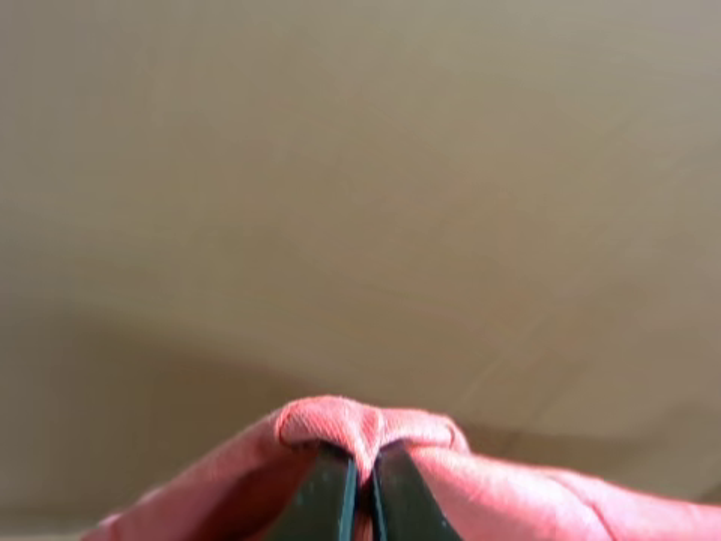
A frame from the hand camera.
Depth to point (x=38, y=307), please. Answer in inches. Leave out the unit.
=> 12.9
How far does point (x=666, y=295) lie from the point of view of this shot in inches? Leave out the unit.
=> 18.9
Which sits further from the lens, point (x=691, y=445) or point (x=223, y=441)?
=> point (x=691, y=445)
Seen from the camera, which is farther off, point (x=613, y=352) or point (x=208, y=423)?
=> point (x=613, y=352)
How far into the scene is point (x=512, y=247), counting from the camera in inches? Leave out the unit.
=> 15.3
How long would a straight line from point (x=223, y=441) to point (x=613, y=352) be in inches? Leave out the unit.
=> 16.3
